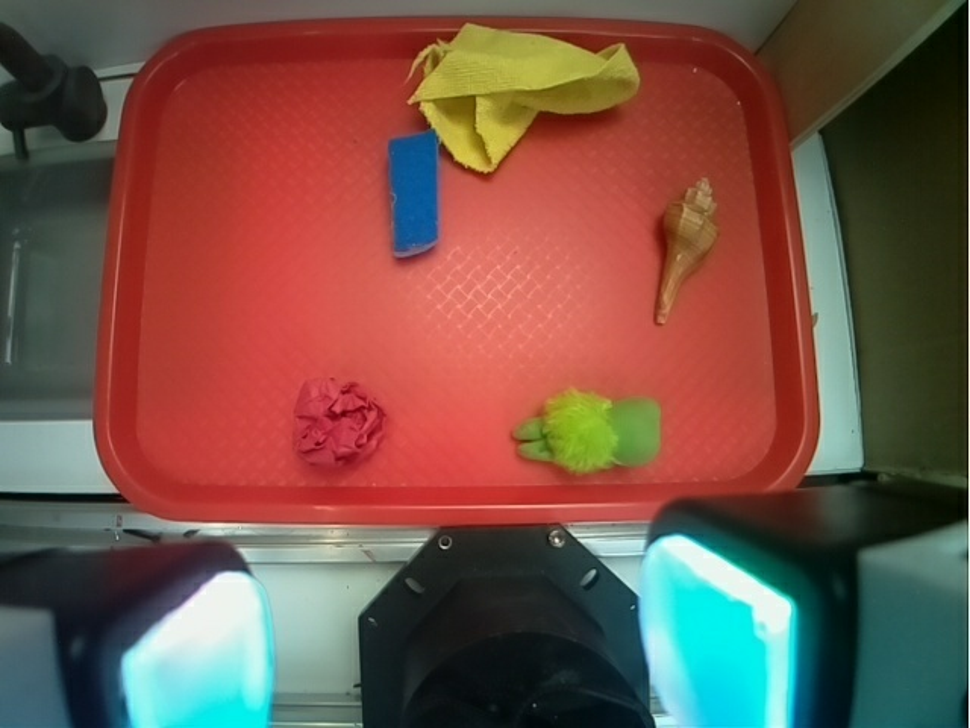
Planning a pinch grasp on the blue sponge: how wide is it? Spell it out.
three centimetres
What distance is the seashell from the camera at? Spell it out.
twenty-eight centimetres
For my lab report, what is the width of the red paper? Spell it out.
five centimetres
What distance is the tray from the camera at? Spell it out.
twenty-eight centimetres
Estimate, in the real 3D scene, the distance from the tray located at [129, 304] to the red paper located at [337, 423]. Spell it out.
fifteen centimetres
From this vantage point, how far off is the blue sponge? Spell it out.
twenty-eight centimetres
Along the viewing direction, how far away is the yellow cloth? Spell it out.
twenty-seven centimetres
